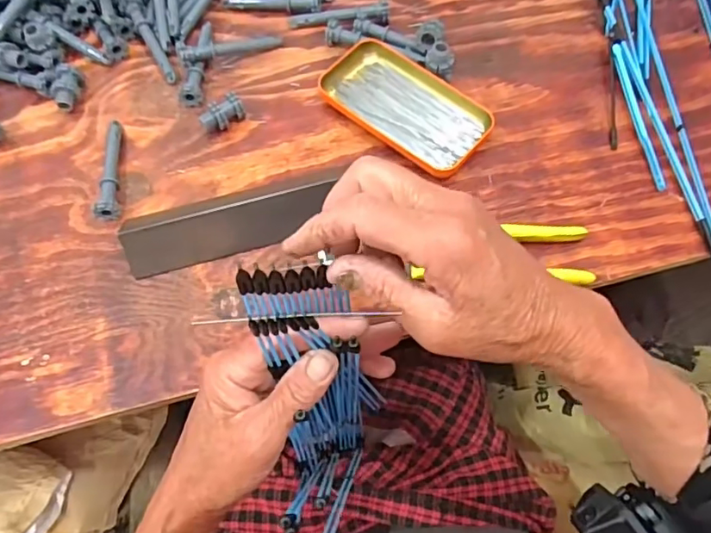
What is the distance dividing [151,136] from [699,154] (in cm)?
47.4

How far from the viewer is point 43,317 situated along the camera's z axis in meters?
0.42

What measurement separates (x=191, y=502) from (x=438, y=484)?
0.32 m

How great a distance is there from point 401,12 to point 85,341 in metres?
0.41

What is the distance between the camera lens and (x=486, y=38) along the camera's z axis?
52.3cm

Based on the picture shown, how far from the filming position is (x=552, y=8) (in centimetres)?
54.4

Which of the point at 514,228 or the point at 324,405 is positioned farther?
the point at 324,405

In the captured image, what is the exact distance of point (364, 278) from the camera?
0.27 meters

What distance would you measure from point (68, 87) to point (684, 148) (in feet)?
1.75

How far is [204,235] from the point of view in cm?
42.4

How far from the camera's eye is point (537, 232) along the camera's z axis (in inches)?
16.66

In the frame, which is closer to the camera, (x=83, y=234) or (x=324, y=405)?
(x=83, y=234)

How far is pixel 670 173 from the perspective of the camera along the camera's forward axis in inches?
17.85

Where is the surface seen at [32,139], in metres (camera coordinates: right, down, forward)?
(-0.289, -0.114, 0.492)

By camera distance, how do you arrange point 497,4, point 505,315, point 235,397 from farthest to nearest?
point 497,4 > point 235,397 > point 505,315

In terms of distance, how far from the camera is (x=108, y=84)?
1.670 ft

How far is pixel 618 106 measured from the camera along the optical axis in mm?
483

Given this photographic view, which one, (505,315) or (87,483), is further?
(87,483)

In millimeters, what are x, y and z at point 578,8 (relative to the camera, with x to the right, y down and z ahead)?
(220, -255, 543)

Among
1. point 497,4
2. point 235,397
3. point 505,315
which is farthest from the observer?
point 497,4

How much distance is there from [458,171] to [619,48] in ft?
0.65

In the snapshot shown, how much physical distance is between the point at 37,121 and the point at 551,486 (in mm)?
824

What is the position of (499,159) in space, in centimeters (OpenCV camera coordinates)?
(12.2, -9.0, 46.6)
